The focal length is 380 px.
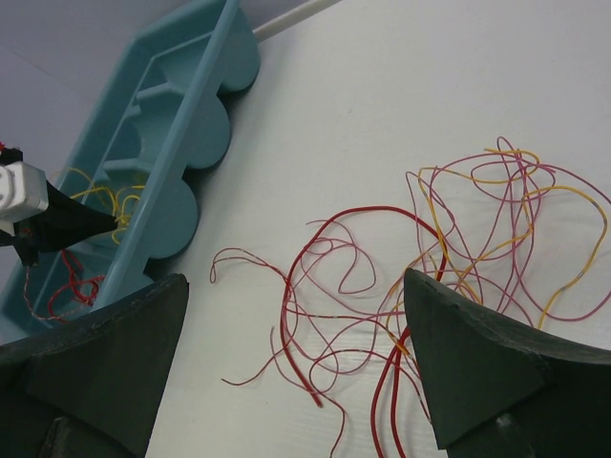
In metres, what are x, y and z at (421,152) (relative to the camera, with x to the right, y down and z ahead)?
(0.100, -0.070, 0.330)

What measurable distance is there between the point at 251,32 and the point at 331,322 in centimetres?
41.5

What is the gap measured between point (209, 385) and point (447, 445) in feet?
1.01

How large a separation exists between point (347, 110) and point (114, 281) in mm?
298

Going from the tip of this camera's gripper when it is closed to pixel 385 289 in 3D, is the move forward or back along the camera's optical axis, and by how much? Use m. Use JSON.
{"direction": "forward", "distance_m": 0.151}

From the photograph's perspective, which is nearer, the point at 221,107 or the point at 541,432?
the point at 541,432

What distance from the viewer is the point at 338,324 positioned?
31.2 centimetres

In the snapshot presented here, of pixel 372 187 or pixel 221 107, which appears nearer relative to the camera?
pixel 372 187

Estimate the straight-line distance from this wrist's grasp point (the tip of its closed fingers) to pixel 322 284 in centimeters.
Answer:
19.1

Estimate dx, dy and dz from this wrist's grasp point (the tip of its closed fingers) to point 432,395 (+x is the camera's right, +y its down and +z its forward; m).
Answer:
(0.044, 0.031, -0.035)

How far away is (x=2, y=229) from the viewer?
35.6cm

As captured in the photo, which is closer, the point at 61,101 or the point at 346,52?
the point at 346,52

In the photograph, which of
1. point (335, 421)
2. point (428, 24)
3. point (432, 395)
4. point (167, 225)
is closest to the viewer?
point (432, 395)

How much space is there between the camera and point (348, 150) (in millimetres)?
382

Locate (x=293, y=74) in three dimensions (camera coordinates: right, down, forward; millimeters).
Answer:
(-18, -204, 489)

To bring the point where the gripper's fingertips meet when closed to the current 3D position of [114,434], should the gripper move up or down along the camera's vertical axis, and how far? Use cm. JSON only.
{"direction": "down", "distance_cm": 3.1}

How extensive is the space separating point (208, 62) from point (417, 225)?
12.32 inches

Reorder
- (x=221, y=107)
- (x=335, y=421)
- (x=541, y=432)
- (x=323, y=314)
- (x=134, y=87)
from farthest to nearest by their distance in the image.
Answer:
1. (x=134, y=87)
2. (x=221, y=107)
3. (x=323, y=314)
4. (x=335, y=421)
5. (x=541, y=432)

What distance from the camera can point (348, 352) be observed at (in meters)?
0.30

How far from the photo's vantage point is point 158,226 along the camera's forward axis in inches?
16.38

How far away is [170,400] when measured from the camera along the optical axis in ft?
1.28

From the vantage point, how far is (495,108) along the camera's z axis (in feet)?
1.01

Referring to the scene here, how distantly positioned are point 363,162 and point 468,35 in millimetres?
153

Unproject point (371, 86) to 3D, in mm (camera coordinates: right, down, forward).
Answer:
(68, -154, 398)

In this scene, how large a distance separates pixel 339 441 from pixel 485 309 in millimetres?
220

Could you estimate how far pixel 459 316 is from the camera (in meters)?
0.10

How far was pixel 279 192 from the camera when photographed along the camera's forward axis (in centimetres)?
41.8
